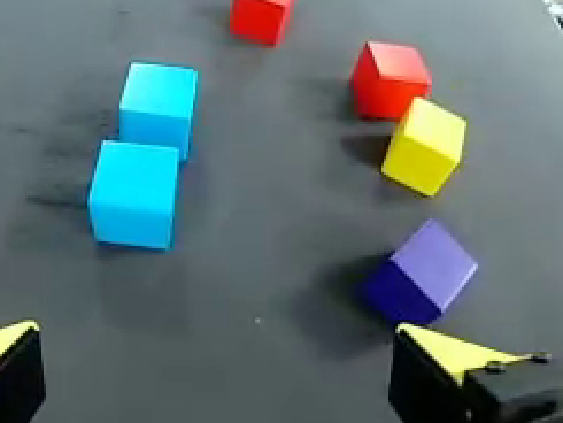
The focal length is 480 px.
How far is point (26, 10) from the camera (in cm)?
27.8
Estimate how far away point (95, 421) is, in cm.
14.7
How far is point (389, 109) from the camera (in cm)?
24.6
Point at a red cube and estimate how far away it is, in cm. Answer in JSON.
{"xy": [389, 77], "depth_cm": 23.1}
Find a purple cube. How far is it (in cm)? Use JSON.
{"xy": [414, 288], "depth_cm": 16.4}
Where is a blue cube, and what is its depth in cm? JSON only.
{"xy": [134, 185], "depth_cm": 17.5}
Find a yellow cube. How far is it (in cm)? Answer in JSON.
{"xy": [426, 150], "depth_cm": 20.7}
